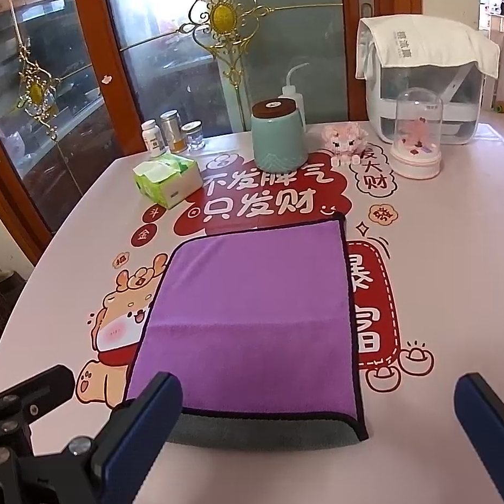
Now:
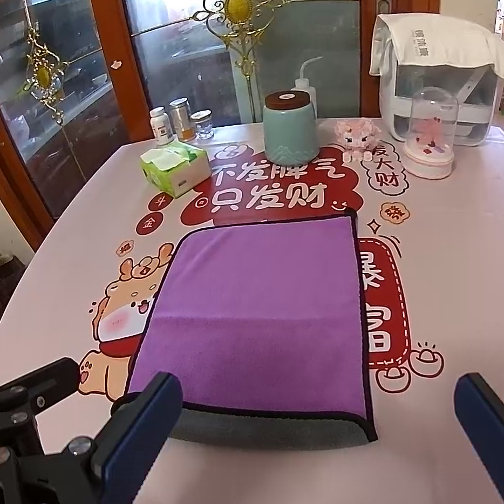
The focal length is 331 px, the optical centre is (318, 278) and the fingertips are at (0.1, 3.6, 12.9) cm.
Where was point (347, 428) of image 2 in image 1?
[338, 428]
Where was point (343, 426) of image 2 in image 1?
[334, 425]
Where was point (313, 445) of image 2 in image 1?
[307, 445]
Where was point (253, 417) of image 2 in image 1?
[247, 419]
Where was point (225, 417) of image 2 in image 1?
[220, 420]
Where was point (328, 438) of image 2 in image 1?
[321, 439]
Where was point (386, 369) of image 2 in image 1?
[375, 369]
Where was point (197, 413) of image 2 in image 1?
[193, 417]
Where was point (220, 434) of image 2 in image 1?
[216, 437]
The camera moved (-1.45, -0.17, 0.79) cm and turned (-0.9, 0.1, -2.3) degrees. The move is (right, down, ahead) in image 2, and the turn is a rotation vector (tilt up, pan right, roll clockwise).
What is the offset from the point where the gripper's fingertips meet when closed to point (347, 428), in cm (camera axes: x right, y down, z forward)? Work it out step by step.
In image 1: (338, 428)
Lens distortion: large, but it has little effect on this depth
Without the rotation = (338, 428) rotated by (0.9, -0.1, 2.3) degrees = (331, 422)
Disparity in x = 331 − 347 = -16 px
Pixels from centre = 331 − 318 = 13 px
Depth = (focal length × move right − pixels from centre × move ahead) / disparity = (331 × (-1.45) − 13 × 0.79) / (-16) = (-479.95 − 10.27) / (-16) = -490.22 / (-16) = 30.6 cm
Right of the camera ≈ 2.9 cm
Down from the camera ≈ 15.0 cm
From the fingertips = (right, down, depth) − fingertips = (2.9, 15.0, 30.6) − (0.1, 3.6, 12.9) = (2.8, 11.4, 17.7) cm
Between the fingers? no
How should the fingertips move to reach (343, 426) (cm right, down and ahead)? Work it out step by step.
In image 1: (334, 425)
Lens distortion: too large to triangulate
Estimated depth ≈ 30.0 cm
Right of the camera ≈ 2.5 cm
Down from the camera ≈ 14.4 cm
From the fingertips = (right, down, depth) − fingertips = (2.5, 14.4, 30.0) − (0.1, 3.6, 12.9) = (2.4, 10.8, 17.1) cm
Between the fingers? no
